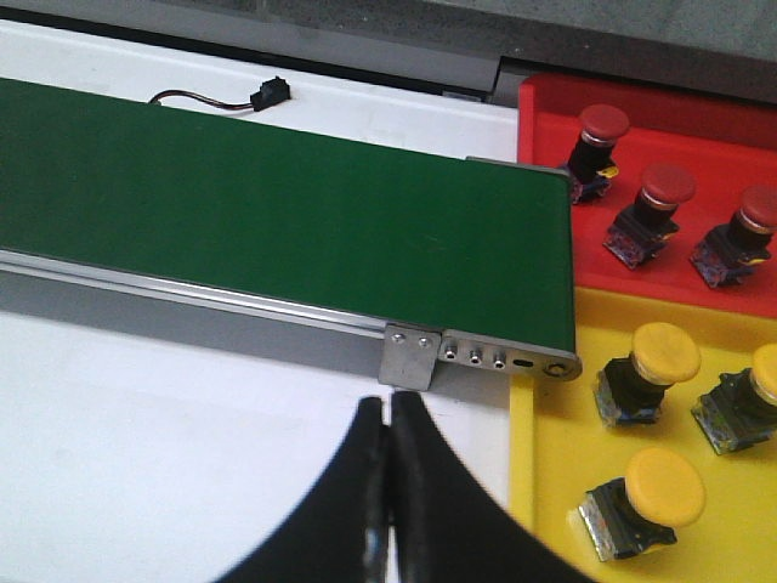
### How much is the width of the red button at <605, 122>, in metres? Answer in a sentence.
To fit around the red button at <605, 122>, the fingers should spread 0.034m.

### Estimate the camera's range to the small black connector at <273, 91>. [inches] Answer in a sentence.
The distance between the lens and the small black connector at <273, 91> is 22.0in.

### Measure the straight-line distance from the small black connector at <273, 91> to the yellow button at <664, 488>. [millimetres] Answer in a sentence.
The yellow button at <664, 488> lies at a distance from the small black connector at <273, 91> of about 451mm.

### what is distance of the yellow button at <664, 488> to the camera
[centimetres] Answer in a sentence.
From the viewpoint of this photo, the yellow button at <664, 488> is 28.7cm away.

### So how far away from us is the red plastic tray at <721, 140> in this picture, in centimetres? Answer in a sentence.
The distance from the camera to the red plastic tray at <721, 140> is 57.9cm.

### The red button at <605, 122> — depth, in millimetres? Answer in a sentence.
The red button at <605, 122> lies at roughly 460mm from the camera.

